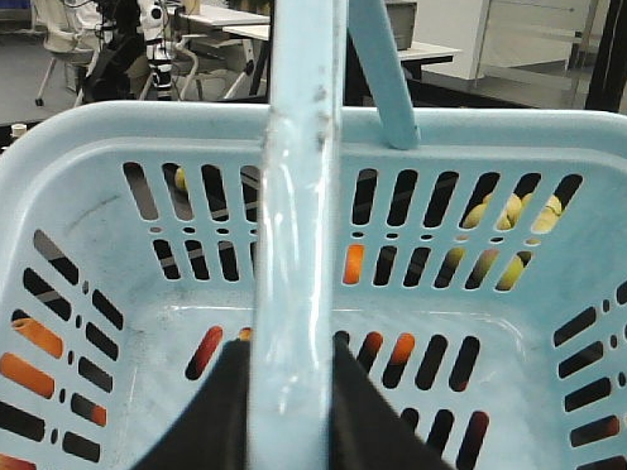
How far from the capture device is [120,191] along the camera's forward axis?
26.9 cm

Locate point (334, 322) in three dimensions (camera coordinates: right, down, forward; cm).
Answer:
(1.1, 4.9, 34.7)

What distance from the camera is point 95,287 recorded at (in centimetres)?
29.8

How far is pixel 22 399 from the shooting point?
230 mm

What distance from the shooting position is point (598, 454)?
28.1 centimetres

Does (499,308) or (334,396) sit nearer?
(334,396)

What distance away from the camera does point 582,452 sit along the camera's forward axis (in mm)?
293

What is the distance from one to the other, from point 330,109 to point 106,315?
25.0 centimetres

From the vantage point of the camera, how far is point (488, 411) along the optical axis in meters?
0.325

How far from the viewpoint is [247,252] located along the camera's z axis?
326mm

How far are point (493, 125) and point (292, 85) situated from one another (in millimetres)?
148

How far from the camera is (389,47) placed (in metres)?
0.188

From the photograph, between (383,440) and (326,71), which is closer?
(383,440)

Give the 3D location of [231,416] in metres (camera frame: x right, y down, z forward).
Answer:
(-0.011, 0.025, 0.085)

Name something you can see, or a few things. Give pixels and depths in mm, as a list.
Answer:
- swing handle (292, 176): 109 mm

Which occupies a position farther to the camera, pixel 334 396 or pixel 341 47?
pixel 341 47

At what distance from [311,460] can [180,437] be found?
1.7 centimetres

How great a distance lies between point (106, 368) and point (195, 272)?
0.263 ft
